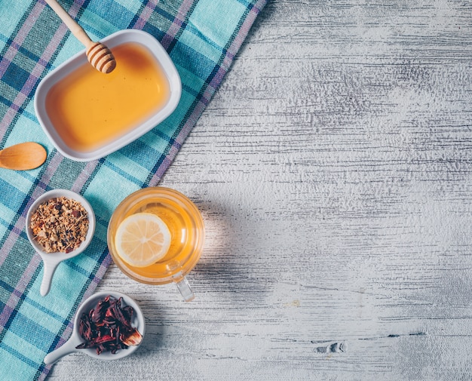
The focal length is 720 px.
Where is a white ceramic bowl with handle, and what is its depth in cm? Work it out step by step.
Location: (58, 256)
Endpoints: (43, 296), (69, 190)
Size in the image = sqrt((69 - 43)**2 + (296 - 190)**2) = 109 px
Physical size ~ 9.8 cm
Depth = focal length * physical size / size in the image = 720 * 9.8 / 109 = 64.7 cm
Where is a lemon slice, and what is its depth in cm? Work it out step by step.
Location: (142, 239)
Endpoints: (117, 253), (167, 226)
Size in the image = sqrt((167 - 117)**2 + (253 - 226)**2) = 57 px
Physical size ~ 4.9 cm
Depth = focal length * physical size / size in the image = 720 * 4.9 / 57 = 61.9 cm
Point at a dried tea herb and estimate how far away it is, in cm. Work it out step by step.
Location: (108, 327)
Endpoints: (78, 331), (130, 323)
Size in the image = sqrt((130 - 78)**2 + (331 - 323)**2) = 53 px
Physical size ~ 4.8 cm
Depth = focal length * physical size / size in the image = 720 * 4.8 / 53 = 65.2 cm
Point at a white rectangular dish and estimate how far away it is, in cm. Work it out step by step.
Location: (133, 127)
Endpoints: (45, 132), (172, 62)
Size in the image = sqrt((172 - 45)**2 + (132 - 62)**2) = 145 px
Physical size ~ 13.0 cm
Depth = focal length * physical size / size in the image = 720 * 13.0 / 145 = 64.6 cm
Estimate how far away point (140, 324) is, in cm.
66.0
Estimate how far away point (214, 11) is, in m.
0.659
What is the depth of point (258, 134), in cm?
67.3
